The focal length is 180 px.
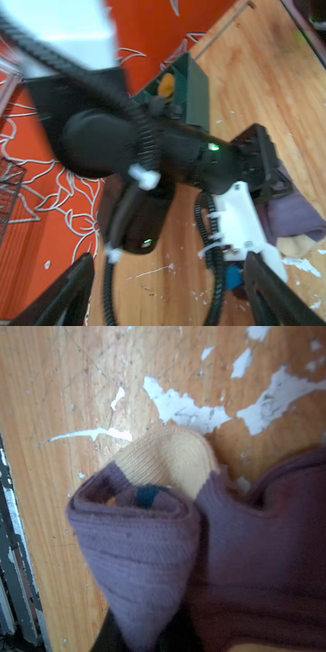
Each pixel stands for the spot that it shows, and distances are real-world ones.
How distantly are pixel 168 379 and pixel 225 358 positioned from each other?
0.022 meters

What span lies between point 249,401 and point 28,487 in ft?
0.432

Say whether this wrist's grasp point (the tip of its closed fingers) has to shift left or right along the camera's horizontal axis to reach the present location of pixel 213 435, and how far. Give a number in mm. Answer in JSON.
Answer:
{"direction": "right", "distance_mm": 35}

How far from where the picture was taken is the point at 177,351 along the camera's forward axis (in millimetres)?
74

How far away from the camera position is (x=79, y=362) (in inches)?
3.19

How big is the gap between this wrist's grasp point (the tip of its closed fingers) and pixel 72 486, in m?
0.065

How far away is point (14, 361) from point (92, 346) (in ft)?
0.158

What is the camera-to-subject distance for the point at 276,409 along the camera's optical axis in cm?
7.5

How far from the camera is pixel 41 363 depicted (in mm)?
84

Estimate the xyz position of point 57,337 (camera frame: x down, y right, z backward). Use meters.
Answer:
(-0.068, -0.050, -0.079)

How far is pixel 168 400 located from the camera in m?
0.080

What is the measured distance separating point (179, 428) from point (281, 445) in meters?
0.040

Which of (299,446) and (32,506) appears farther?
(32,506)

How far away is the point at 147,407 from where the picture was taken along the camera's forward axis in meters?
0.082

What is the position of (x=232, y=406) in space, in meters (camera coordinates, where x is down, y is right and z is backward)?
(-0.031, 0.027, -0.077)

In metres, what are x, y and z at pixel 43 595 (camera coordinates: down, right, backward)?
(0.083, -0.101, -0.144)

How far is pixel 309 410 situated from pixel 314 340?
2.1 cm

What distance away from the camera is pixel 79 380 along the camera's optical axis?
0.084 meters

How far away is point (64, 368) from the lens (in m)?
0.083

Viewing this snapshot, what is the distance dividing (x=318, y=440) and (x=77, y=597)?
6.57 inches

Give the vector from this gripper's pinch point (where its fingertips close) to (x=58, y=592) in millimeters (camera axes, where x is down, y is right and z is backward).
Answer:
(29, -70, -44)

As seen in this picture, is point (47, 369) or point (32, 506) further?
point (32, 506)

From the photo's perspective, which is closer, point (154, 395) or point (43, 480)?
point (154, 395)

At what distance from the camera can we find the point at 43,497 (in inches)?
4.39

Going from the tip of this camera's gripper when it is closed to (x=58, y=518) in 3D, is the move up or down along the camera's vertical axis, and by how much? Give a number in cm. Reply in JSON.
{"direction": "up", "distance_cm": 3.0}
